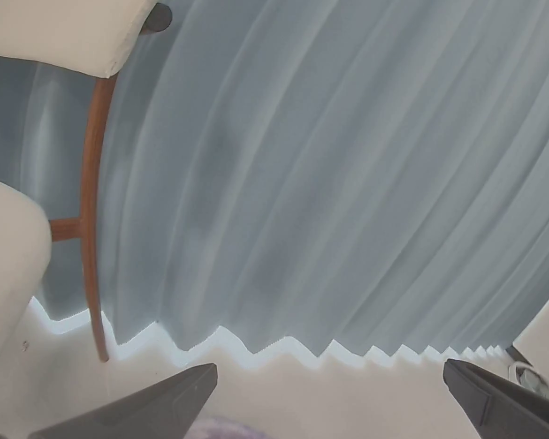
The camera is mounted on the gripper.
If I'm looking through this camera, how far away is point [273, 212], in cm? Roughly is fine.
58 cm
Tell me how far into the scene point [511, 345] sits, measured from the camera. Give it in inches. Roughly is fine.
48 in
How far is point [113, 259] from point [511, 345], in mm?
2553 mm
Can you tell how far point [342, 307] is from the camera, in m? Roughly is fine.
0.70 m
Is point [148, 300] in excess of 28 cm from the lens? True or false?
True
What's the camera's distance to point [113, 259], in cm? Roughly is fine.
50 cm
